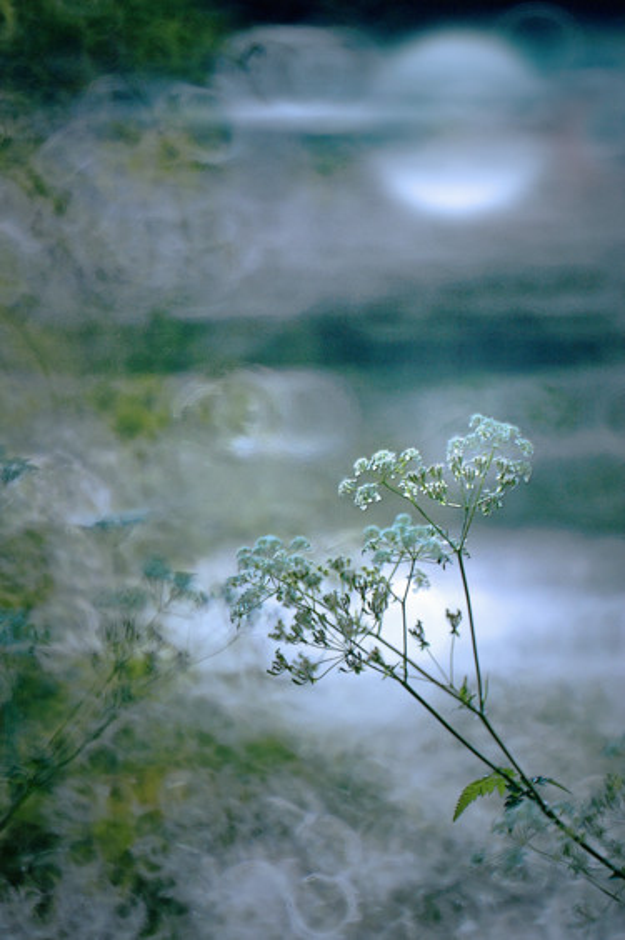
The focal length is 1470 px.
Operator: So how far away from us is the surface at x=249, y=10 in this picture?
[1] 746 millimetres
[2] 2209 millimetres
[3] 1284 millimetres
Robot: 1
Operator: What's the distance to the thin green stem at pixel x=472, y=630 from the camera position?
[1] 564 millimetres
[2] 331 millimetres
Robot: 1
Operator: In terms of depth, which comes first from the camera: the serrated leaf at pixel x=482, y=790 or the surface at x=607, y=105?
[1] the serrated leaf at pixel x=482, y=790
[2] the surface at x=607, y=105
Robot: 1
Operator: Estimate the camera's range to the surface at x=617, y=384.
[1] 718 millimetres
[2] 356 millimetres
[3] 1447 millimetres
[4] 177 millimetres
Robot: 1
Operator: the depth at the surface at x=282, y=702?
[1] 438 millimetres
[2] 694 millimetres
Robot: 2
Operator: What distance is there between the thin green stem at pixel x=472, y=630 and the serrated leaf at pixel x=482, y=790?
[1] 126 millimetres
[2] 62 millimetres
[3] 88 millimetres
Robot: 2
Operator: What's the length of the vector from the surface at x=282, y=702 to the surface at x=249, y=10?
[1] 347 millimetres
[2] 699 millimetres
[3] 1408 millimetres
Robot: 1
